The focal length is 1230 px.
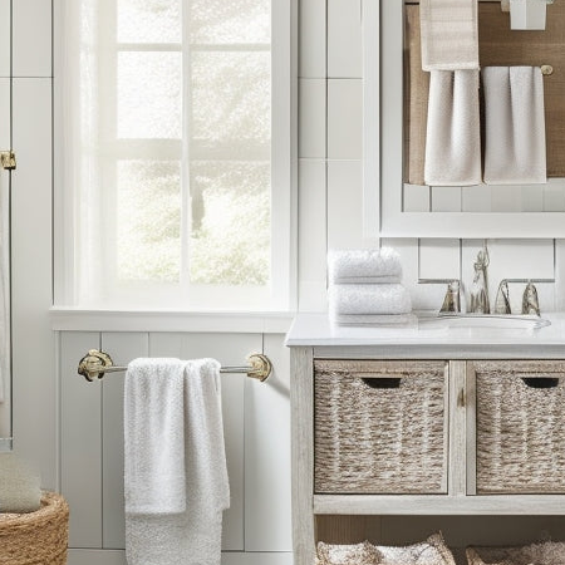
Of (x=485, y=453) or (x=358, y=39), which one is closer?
(x=485, y=453)

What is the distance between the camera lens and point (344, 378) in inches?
99.0

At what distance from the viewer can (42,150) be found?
10.0ft

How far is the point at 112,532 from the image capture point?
3073mm

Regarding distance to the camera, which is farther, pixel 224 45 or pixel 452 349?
pixel 224 45

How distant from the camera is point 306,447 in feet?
8.24

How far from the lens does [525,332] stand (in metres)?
2.62

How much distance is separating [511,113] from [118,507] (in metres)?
1.36

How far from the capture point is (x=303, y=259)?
3015mm

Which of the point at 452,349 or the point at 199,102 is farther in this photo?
the point at 199,102

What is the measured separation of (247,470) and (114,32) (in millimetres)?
1146

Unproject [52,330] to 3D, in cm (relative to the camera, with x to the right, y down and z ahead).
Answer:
(-57, 12, 307)

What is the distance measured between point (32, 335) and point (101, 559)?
0.59 meters

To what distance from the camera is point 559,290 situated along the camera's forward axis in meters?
2.94

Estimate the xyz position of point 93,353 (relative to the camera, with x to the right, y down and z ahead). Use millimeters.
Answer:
(-465, 175, 3033)

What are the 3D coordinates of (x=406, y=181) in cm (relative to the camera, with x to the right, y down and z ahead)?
(29, -24, 293)

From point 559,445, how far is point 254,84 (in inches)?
46.9

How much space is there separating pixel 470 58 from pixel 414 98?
16 cm

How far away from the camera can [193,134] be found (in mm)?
3099

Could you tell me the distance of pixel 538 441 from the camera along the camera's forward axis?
2.50 metres

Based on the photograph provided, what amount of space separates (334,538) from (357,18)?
4.08 feet
